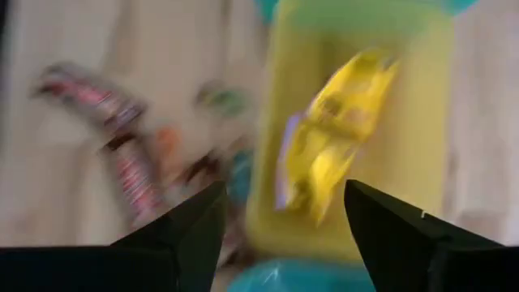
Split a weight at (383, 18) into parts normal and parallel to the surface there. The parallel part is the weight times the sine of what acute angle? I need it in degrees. ~83°
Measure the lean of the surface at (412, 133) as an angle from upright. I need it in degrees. ~82°
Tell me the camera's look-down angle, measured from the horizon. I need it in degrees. ~84°
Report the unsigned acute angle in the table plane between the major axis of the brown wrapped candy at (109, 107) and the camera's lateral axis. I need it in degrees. ~28°
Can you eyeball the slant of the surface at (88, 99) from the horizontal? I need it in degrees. ~0°
